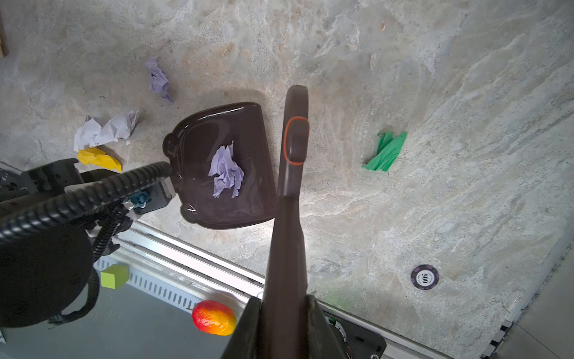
The picture puts the white scrap @ (106, 130) at a depth of 34.7 cm.
The nearer to the camera, of the brown brush @ (293, 149) and the dark brown dustpan @ (216, 115), is the brown brush.
The lavender scrap @ (158, 79) appears at a camera distance of 31.8 cm.
Measured point to point, the white scrap @ (106, 130) and the green scrap @ (386, 152) are 45.5 cm apart.
From the viewpoint of this photo, the green scrap @ (386, 152) is 28.3 cm away.
Looking through the camera, the yellow scrap @ (97, 159) is about 35.4 cm away.
